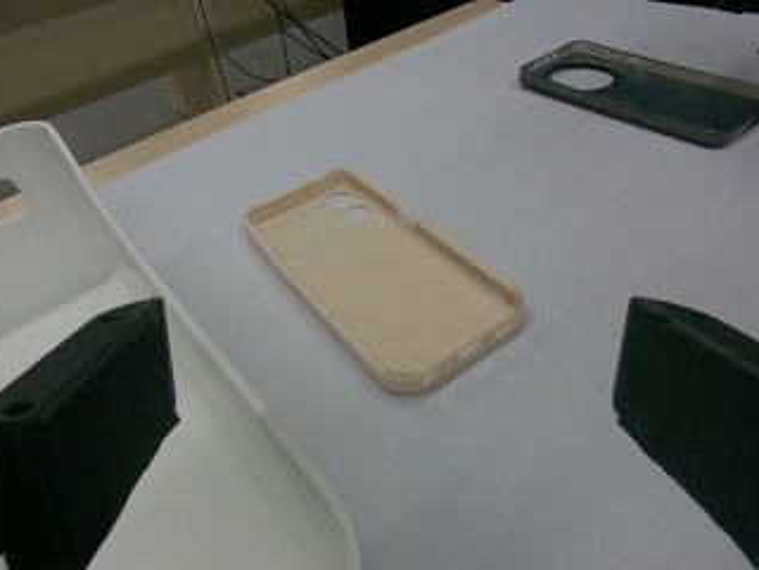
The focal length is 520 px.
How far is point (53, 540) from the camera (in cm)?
6.2
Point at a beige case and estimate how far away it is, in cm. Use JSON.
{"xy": [413, 305], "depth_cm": 25.7}
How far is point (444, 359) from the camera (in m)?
0.221
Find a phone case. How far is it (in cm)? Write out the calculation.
Position in the image: (698, 105)
Edges: (524, 64), (757, 121)
Apparent size = √((757 − 524)² + (121 − 64)²) = 240 px
Physical size ≈ 17.2 cm
Depth = focal length × physical size ÷ apparent size = 520 × 17.2 ÷ 240 = 37.3 cm
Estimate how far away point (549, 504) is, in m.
0.179
